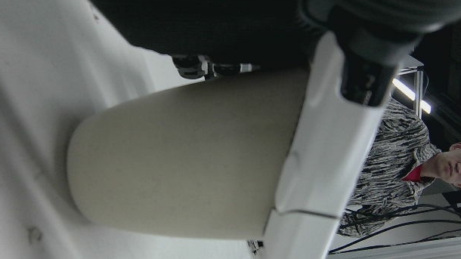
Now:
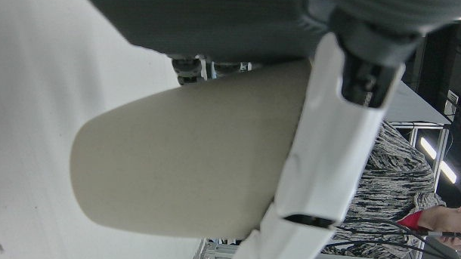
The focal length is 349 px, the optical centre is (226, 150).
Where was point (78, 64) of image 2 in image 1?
hidden
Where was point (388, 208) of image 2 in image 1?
[392, 168]
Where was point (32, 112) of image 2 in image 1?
out of view
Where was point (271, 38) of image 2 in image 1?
on the gripper
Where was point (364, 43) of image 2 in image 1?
on the gripper
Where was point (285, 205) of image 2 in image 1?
moved
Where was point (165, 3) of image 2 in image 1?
on the gripper
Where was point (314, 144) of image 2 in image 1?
moved
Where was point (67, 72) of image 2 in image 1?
hidden
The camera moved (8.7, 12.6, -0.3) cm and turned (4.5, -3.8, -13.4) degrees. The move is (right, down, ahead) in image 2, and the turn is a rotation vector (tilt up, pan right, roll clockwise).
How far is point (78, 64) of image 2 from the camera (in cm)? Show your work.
In image 1: hidden, so can't triangulate
Depth by eye: about 29.4 cm
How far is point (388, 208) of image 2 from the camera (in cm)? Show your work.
In image 1: (392, 168)
Lens distortion: small
Corrected for the turn = (392, 168) rotated by (-4.5, 3.8, 13.4) degrees = (411, 239)
Parallax in y = 239 - 208 = 31 px
Pixels from centre = 239 - 150 = 89 px
Depth = (focal length * move down - pixels from centre * move ahead) / parallax = (349 * 12.6 - 89 * (-0.3)) / 31 = (4397.4 - (-26.7)) / 31 = 4424.1 / 31 = 142.7 cm
